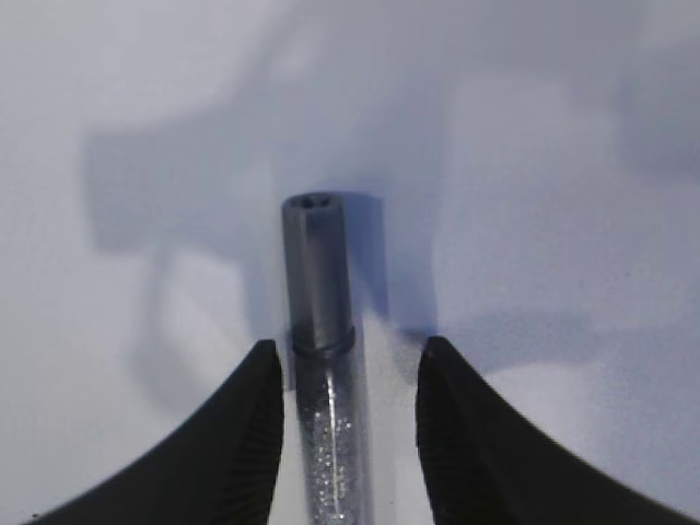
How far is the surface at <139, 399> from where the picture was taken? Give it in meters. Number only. 0.136
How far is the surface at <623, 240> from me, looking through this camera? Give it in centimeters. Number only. 10.9
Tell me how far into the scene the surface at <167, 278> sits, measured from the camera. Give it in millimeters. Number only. 121
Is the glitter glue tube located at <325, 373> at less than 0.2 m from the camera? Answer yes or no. yes
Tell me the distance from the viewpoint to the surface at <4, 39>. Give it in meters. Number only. 0.104
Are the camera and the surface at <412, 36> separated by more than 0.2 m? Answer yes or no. no
